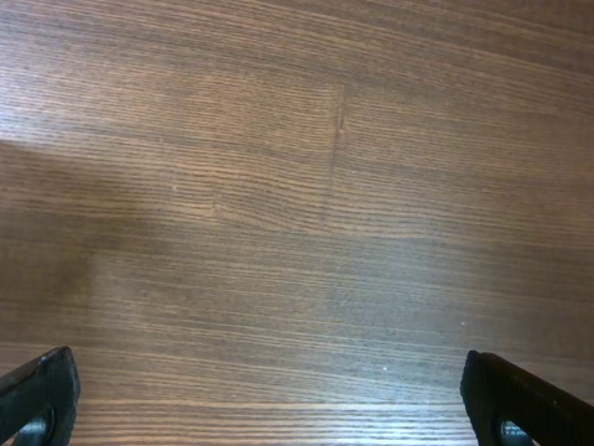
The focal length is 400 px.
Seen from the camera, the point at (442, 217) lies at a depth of 29.5cm.
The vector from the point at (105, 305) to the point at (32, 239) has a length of 6.0cm.
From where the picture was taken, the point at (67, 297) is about 24.6cm away.
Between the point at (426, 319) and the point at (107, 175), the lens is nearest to the point at (107, 175).
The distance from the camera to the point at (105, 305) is 25.0cm.
